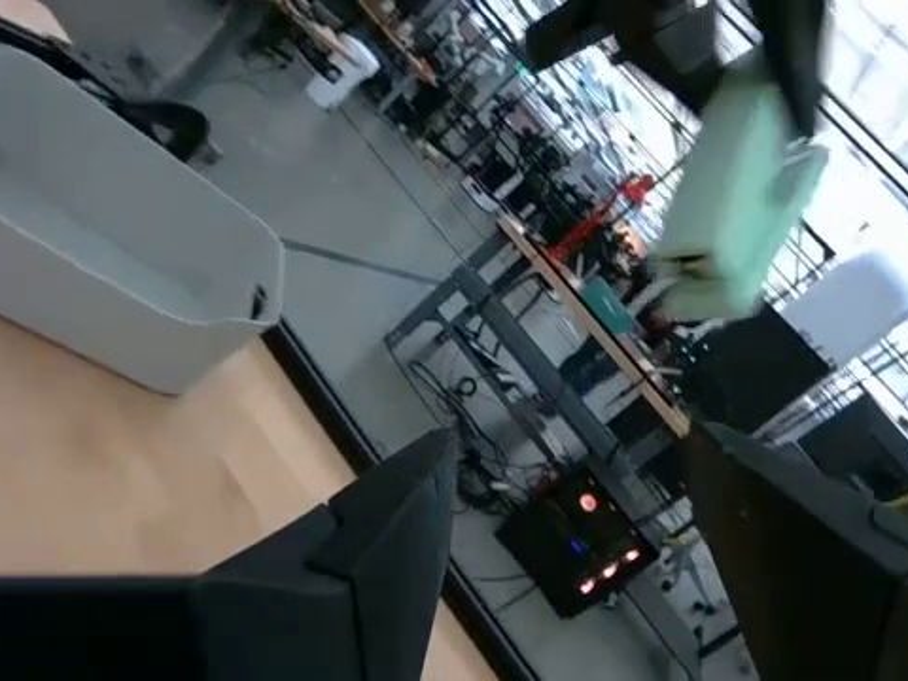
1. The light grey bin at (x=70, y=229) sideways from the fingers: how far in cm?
I'd say 31.5cm left.
